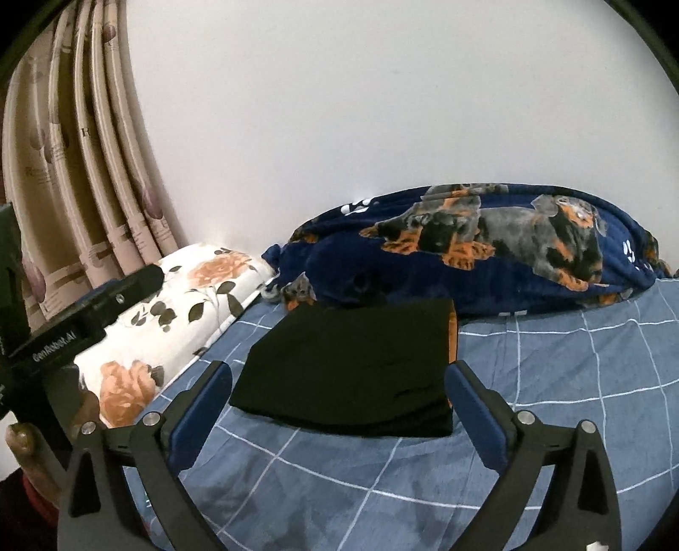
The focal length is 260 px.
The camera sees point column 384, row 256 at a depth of 0.405 metres.
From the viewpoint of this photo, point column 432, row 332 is 0.310 metres away.
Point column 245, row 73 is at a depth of 0.453 metres.
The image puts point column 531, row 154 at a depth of 0.332 metres.
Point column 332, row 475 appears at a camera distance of 0.225 metres.
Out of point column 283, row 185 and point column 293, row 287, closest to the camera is point column 293, row 287.
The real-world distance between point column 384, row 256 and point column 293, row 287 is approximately 0.194 metres.
